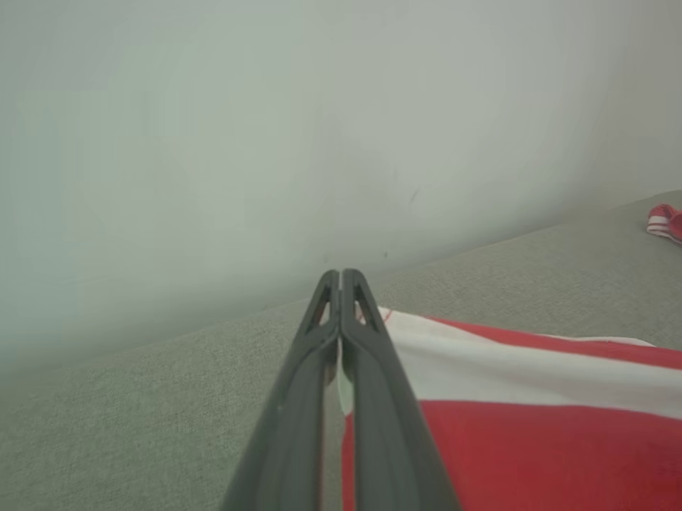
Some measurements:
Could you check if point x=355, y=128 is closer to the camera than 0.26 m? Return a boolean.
False

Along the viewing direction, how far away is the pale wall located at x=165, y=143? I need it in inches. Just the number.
12.6

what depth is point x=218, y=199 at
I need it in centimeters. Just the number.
36.7

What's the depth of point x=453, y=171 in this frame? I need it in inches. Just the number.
18.8

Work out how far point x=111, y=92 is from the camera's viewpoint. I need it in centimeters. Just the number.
28.3

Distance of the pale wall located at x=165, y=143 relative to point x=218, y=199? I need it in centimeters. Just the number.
7.4

